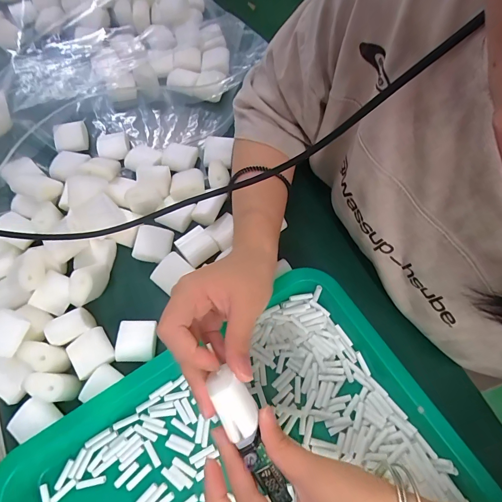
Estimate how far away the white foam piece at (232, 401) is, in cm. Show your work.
Edges: (217, 370), (252, 441)
Physical size ≈ 4.9 cm
Apparent size = √((252 − 217)² + (441 − 370)²) = 79 px
Focal length ≈ 340 px
Depth = focal length × physical size ÷ apparent size = 340 × 4.9 ÷ 79 = 21.1 cm
